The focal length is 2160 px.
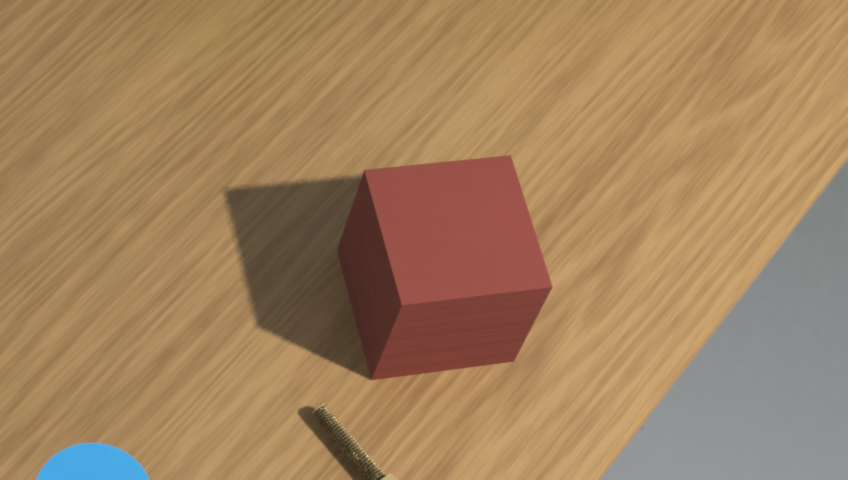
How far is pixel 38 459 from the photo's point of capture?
27.76 inches

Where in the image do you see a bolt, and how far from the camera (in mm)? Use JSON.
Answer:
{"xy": [349, 444], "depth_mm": 724}

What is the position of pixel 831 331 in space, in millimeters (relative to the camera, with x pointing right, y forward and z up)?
(301, 1591, -67)

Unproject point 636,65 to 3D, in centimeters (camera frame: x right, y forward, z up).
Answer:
(8.3, 84.5, 6.8)

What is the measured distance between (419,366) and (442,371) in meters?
0.01

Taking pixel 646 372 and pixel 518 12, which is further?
pixel 518 12

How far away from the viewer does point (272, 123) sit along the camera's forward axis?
79.4 centimetres

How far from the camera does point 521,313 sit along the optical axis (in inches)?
28.76

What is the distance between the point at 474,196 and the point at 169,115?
0.416 feet

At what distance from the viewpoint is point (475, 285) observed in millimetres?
713

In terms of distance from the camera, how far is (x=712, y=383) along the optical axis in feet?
5.07

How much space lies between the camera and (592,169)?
0.81 m

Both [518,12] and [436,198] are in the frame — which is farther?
[518,12]

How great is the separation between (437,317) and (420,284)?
1.5cm

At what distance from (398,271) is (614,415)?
0.10 metres

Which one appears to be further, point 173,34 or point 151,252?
point 173,34

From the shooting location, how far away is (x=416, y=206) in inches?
28.51

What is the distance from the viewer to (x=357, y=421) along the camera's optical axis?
2.419 feet
